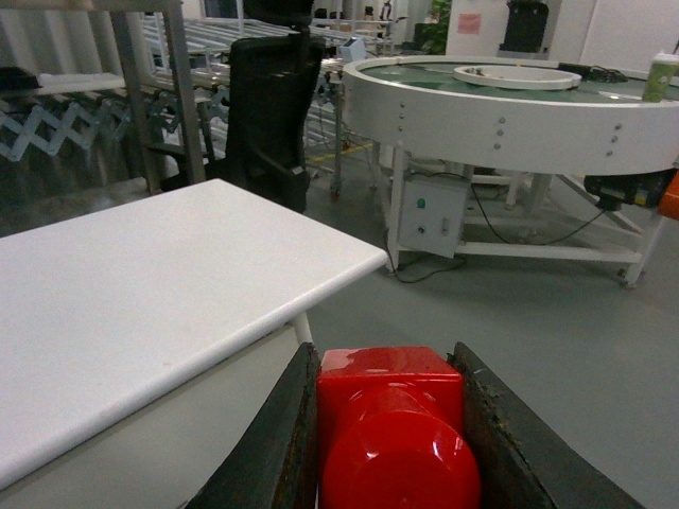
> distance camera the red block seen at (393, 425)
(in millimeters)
73 mm
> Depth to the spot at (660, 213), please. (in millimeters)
1691 mm
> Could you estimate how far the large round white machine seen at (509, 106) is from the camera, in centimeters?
144.3 cm
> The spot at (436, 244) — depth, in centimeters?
186.3 cm
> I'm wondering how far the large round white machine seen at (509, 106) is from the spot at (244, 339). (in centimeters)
131.6 cm
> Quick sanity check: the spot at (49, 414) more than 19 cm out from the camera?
yes
